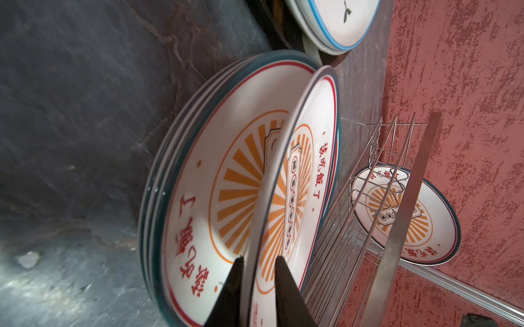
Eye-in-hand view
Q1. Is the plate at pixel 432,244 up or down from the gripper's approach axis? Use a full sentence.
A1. To aim directly at the plate at pixel 432,244, the end effector must shift, in its own frame, down.

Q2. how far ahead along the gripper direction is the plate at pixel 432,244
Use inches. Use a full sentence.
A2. The forward offset of the plate at pixel 432,244 from the gripper's fingertips along the gripper's axis is 6.0in.

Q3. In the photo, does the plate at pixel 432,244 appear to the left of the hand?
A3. no

